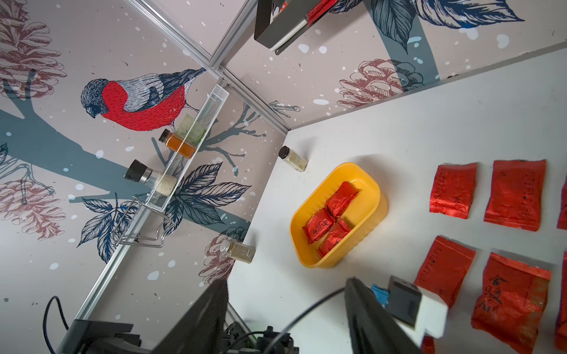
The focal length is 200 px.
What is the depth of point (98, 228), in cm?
62.5
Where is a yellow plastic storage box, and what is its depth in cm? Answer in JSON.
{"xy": [349, 171], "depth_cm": 51.6}
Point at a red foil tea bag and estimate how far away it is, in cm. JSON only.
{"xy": [455, 177], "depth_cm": 35.6}
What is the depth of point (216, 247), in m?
0.821
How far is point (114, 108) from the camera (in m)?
0.642
